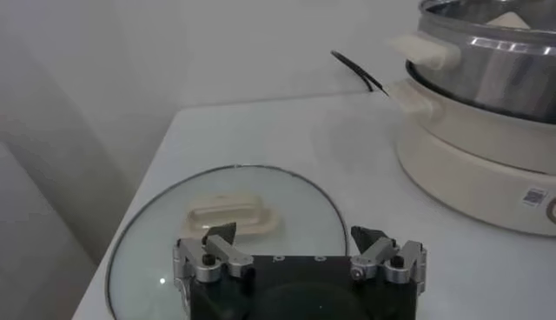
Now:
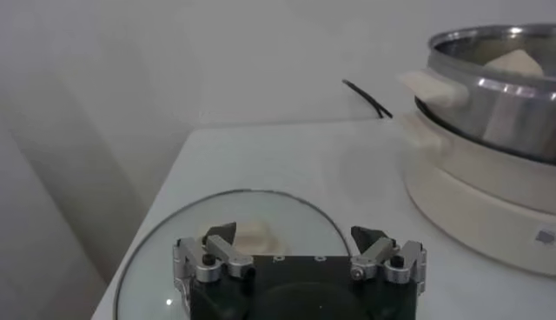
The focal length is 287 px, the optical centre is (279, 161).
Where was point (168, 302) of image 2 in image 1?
[162, 280]
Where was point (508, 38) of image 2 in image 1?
[498, 2]
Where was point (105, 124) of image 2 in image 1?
[86, 106]
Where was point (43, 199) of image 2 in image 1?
[24, 186]
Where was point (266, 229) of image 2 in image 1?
[258, 201]
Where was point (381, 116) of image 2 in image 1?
[371, 90]
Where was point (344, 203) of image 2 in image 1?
[336, 175]
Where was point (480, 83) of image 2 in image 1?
[473, 43]
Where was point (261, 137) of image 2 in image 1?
[249, 114]
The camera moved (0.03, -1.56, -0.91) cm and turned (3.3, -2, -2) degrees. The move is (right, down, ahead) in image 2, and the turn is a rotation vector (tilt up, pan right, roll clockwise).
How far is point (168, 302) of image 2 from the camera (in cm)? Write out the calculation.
Match in image 1: (162, 280)
Lens distortion: small
Corrected for the turn = (162, 280) rotated by (-3.3, 2, 2) degrees = (166, 294)
Shift in y = 294 − 302 = -8 px, too small to triangulate
Depth by eye ≈ 31.9 cm
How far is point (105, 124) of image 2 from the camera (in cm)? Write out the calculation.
Match in image 1: (86, 106)
Lens distortion: small
Corrected for the turn = (86, 106) rotated by (-3.3, 2, 2) degrees = (104, 118)
Shift in y = 118 − 124 = -6 px, too small to triangulate
Depth by eye ≈ 65.7 cm
